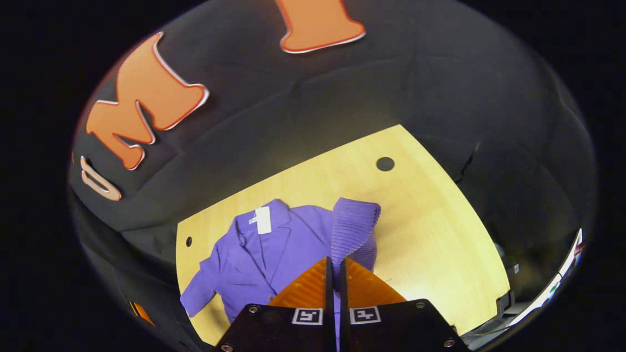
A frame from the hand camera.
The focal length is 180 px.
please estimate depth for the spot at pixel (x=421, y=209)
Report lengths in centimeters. 36 centimeters
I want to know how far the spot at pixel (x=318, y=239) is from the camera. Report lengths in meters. 0.40 meters
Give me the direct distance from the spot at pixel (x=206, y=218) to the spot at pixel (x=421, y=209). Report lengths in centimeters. 75 centimeters
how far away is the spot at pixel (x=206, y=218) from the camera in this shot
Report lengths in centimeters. 62 centimeters
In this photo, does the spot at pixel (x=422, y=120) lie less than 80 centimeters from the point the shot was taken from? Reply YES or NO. YES
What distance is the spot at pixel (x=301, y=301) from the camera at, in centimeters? 7 centimeters
